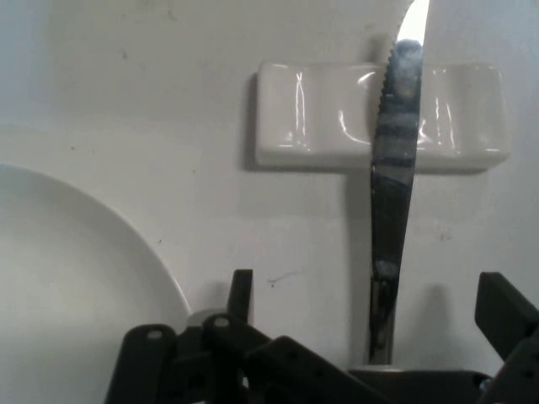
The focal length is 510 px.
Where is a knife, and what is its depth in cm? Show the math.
Position in the image: (397, 124)
Opposite edges: (371, 179), (412, 183)
Span in the image = √((412 − 371)² + (183 − 179)²) = 41 px
Actual span ≈ 1.7 cm
Distance from the camera = focal length × actual span / span in the image = 510 × 1.7 / 41 = 21.1 cm
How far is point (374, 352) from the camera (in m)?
0.212
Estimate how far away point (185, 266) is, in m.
0.220
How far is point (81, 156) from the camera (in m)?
0.223
